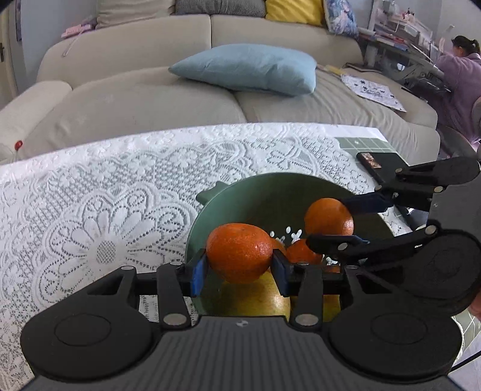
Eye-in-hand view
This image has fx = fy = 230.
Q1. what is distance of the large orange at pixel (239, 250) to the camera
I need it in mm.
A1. 132 mm or so.

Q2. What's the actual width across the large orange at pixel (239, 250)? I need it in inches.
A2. Just about 1.6 in.

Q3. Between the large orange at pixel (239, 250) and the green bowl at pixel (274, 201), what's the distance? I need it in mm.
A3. Around 120 mm, point to point.

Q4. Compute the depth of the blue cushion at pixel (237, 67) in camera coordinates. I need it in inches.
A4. About 22.3 in.

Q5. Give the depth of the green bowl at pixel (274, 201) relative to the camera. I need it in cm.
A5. The depth is 24.3 cm.

